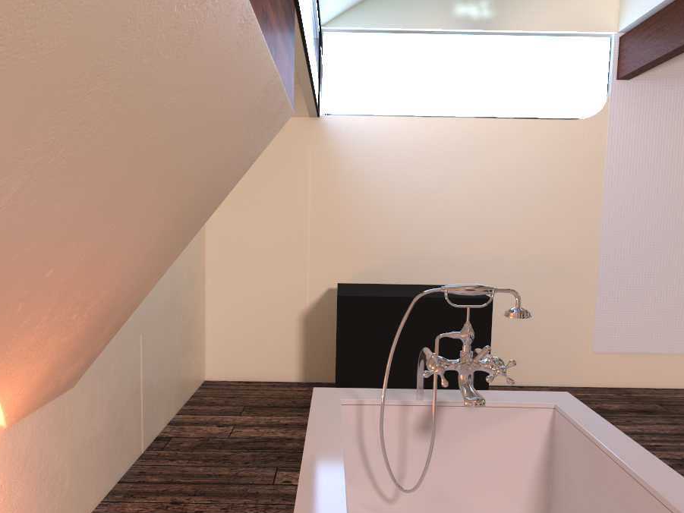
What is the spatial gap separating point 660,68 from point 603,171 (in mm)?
804

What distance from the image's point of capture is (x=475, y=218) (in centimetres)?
483

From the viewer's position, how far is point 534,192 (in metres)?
4.82

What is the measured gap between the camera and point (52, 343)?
5.56 feet

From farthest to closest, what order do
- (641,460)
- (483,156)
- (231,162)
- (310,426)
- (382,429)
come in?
(483,156) → (231,162) → (382,429) → (310,426) → (641,460)

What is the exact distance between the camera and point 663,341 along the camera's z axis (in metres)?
4.89

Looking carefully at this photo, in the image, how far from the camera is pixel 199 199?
2013 mm

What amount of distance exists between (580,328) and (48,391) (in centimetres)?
385

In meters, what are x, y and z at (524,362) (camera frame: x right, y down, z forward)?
(1.34, 0.78, 4.90)

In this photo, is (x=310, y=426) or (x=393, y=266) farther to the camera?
(x=393, y=266)

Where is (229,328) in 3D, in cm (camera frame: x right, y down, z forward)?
(-82, 53, 487)

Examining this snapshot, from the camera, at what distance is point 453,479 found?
1.93 meters

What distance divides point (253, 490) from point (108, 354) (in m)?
0.86

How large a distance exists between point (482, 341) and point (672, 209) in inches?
81.1

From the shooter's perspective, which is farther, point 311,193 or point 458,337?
point 311,193

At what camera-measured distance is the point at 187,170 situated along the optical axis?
1.66 meters

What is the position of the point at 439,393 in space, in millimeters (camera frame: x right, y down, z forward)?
(301, 421, 2047)

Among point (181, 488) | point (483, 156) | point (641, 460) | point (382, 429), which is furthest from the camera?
point (483, 156)

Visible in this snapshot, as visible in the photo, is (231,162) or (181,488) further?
(181,488)

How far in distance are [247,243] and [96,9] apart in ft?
13.3

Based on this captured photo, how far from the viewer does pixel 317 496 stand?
1.26m

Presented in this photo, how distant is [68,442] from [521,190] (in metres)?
3.50

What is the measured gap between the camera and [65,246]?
1260 mm
